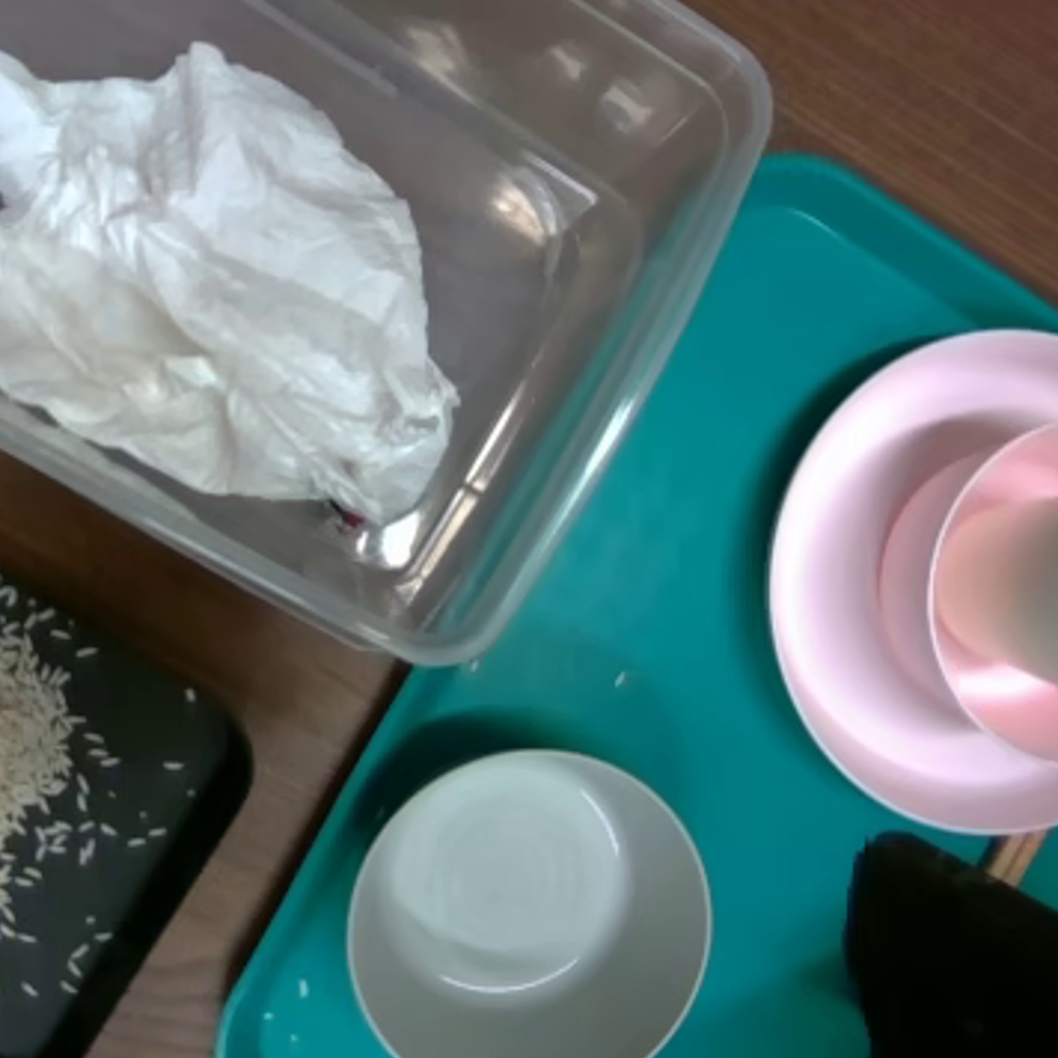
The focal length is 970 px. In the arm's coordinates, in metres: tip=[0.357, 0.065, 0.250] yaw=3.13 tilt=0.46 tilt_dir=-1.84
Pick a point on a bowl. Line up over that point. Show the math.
Bowl: pixel (530, 907)
Going straight down, the gripper lands at: (302, 613)
Offset right in the image ~ 0.085 m
Offset up in the image ~ -0.111 m
Image right, in the arm's axes = (cos(yaw), sin(yaw)) = (cos(3.13), sin(3.13)) = (-1.000, 0.012)
Image up, in the arm's axes = (-sin(yaw), cos(yaw)) = (-0.012, -1.000)
Move = offset right * image right + offset up * image up = 0.085 * (-1.000, 0.012) + (-0.111) * (-0.012, -1.000) = (-0.084, 0.112) m
Target = tip + move = (0.357, 0.065) + (-0.084, 0.112) = (0.273, 0.177) m
Length of the move = sqrt((-0.084)**2 + 0.112**2) = 0.140 m
Lined up to begin with (within 0.02 m)? 0.140 >= 0.02, so no
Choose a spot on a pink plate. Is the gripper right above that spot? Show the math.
Pink plate: pixel (979, 387)
Going straight down, the gripper lands at: (302, 613)
Offset right in the image ~ 0.258 m
Offset up in the image ~ 0.087 m
Image right, in the arm's axes = (cos(yaw), sin(yaw)) = (cos(3.13), sin(3.13)) = (-1.000, 0.012)
Image up, in the arm's axes = (-sin(yaw), cos(yaw)) = (-0.012, -1.000)
Move = offset right * image right + offset up * image up = 0.258 * (-1.000, 0.012) + 0.087 * (-0.012, -1.000) = (-0.259, -0.084) m
Target = tip + move = (0.357, 0.065) + (-0.259, -0.084) = (0.098, -0.019) m
Length of the move = sqrt((-0.259)**2 + (-0.084)**2) = 0.272 m
Lined up (within 0.02 m)? 0.272 >= 0.02, so no
